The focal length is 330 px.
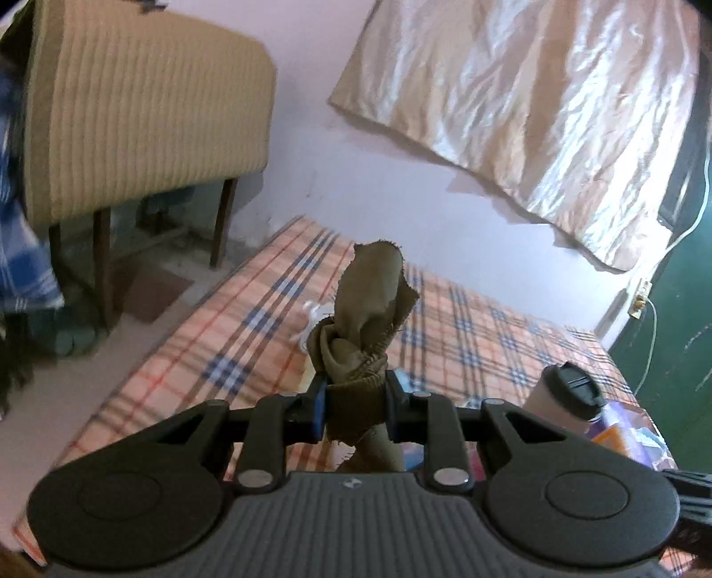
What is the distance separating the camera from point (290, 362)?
1.164ft

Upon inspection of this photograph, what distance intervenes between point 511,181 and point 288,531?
1130mm

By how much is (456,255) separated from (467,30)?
0.806 meters

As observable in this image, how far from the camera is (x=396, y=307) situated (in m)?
0.168

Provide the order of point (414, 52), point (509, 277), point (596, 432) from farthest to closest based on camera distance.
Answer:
point (509, 277)
point (414, 52)
point (596, 432)

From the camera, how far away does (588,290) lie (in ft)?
3.538

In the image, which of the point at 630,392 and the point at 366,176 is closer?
the point at 630,392

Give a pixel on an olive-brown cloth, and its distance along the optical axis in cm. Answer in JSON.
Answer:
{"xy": [365, 325], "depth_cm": 16.0}

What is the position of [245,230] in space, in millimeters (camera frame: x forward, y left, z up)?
(1226, 424, 288)

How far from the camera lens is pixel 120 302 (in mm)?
865

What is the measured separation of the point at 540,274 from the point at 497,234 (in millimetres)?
234

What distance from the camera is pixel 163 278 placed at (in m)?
1.042

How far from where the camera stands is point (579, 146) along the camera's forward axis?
84.4 centimetres

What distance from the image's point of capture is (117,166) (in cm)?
48.4

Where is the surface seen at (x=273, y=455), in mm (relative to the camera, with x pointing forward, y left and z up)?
(68, 18, -34)

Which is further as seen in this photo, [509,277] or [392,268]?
[509,277]

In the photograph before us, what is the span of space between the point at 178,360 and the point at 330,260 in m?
0.361

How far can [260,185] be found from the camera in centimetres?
113.8
